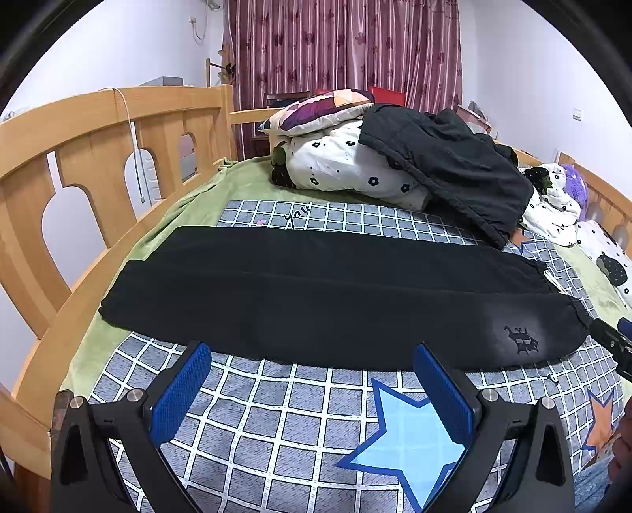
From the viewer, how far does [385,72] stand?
5.372 ft

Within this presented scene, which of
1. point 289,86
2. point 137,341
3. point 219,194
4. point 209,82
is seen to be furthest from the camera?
point 289,86

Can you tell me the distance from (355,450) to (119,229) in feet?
1.93

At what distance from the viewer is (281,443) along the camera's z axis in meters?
0.20

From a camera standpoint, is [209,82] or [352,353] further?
[209,82]

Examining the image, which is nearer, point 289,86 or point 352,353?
point 352,353

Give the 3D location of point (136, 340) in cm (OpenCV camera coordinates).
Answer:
(-25.9, 9.8, 28.2)

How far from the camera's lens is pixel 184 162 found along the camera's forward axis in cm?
69.1

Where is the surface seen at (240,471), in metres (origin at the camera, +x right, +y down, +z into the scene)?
(-0.071, 0.194, 0.172)

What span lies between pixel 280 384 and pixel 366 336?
12.3 cm

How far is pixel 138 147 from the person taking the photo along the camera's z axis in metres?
0.42

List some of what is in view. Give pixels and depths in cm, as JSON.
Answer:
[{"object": "checked bed cover", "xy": [277, 426], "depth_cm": 22.0}]

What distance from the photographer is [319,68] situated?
1.67 metres

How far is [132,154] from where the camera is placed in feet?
1.34

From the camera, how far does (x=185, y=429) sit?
201 mm

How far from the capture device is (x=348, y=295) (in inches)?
13.56

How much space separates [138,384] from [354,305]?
31.5 cm

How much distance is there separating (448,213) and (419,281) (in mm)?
336
